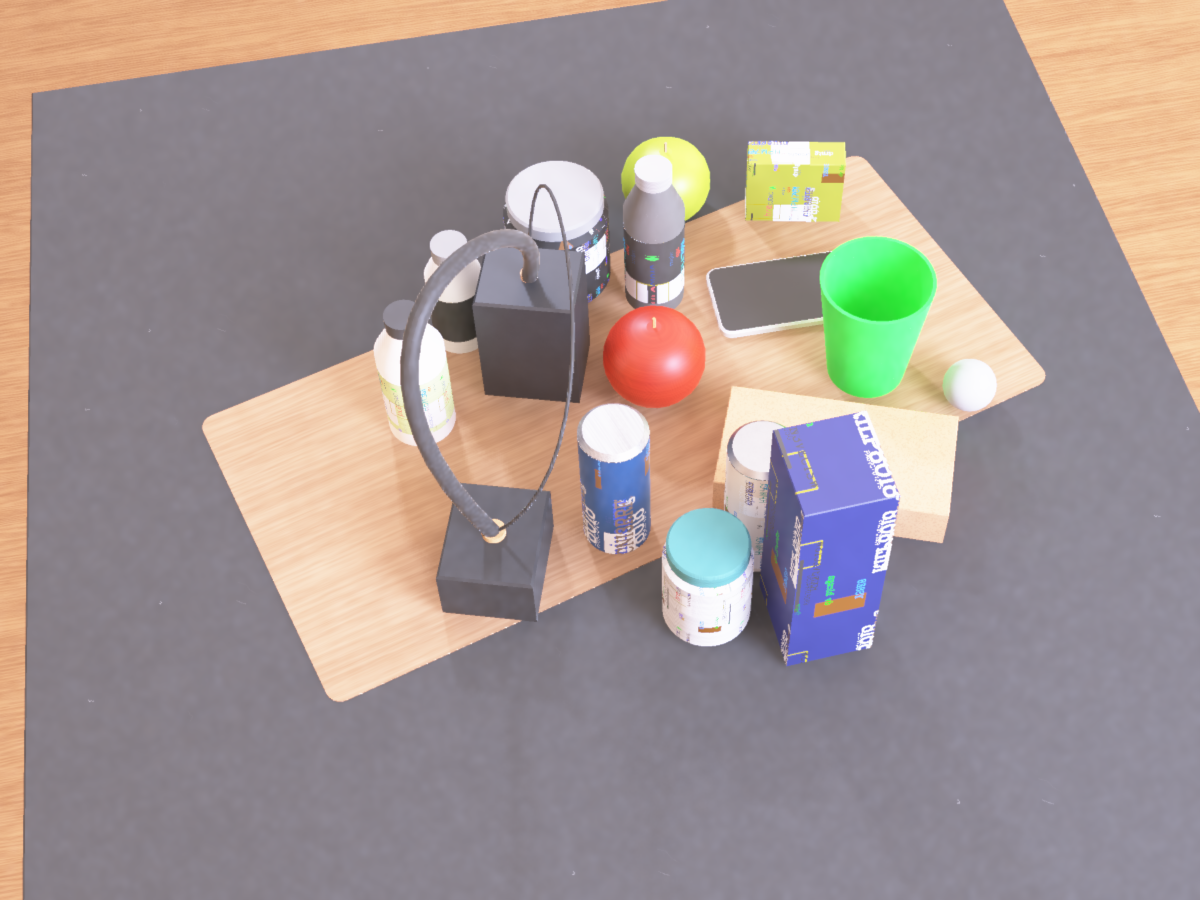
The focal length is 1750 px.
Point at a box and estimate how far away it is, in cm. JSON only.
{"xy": [794, 181], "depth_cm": 152.2}
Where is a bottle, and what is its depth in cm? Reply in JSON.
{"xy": [654, 237], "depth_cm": 142.6}
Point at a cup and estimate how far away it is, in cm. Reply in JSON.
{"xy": [873, 294], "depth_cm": 144.3}
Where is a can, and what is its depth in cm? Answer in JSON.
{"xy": [615, 477], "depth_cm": 127.6}
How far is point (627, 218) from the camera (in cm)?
142.7
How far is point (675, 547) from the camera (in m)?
1.254
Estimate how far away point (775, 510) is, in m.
1.227
